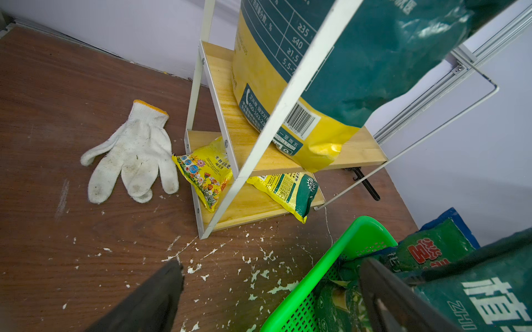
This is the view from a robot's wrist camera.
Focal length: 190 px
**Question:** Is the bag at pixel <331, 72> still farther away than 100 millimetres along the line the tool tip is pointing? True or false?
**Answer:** false

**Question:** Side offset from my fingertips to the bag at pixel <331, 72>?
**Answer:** 41 millimetres to the right

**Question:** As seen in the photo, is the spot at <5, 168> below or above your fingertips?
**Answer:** above

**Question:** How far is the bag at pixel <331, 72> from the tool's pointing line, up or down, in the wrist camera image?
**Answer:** 83 millimetres up

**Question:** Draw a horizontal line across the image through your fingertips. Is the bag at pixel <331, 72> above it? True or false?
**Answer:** true

